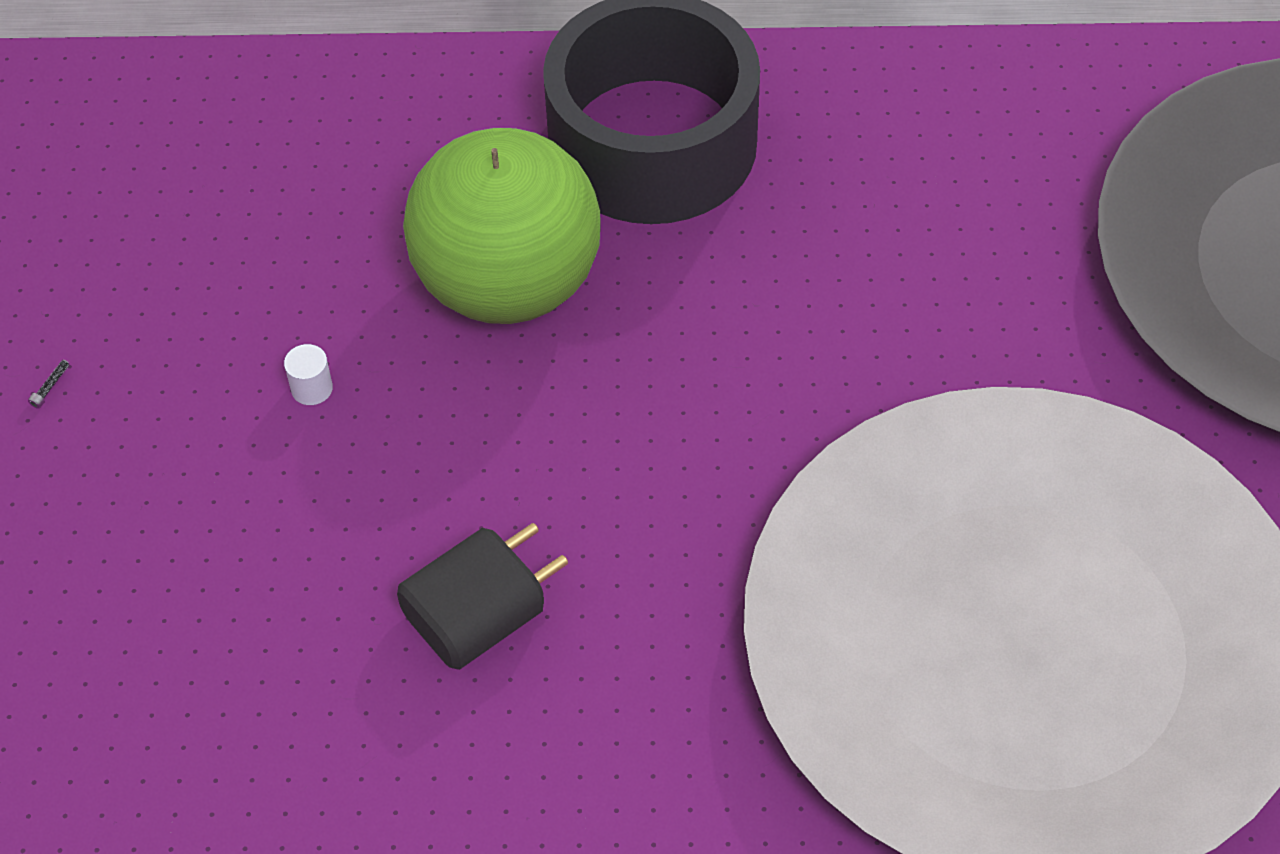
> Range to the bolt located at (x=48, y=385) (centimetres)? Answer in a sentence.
The depth is 92.1 centimetres.
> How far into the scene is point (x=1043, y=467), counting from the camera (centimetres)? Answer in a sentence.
It's 88.4 centimetres away.
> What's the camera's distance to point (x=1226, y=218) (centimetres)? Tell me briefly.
Around 96.1 centimetres.
